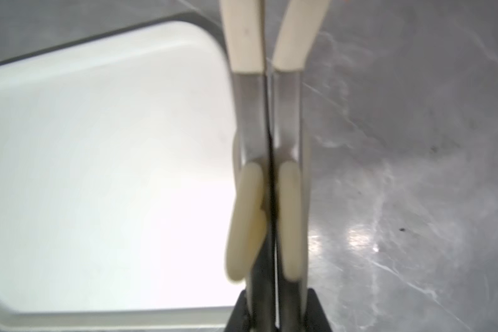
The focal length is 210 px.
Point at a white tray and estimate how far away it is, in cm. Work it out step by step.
Location: (96, 127)
Edge pixels: (90, 42), (103, 328)
Apparent span = √((103 - 90)² + (328 - 42)²) = 286 px
Actual span ≈ 23.9 cm
Depth = focal length · actual span / apparent span = 210 · 23.9 / 286 = 17.5 cm
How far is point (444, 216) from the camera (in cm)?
15.6
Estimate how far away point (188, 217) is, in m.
0.18
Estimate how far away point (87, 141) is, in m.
0.18
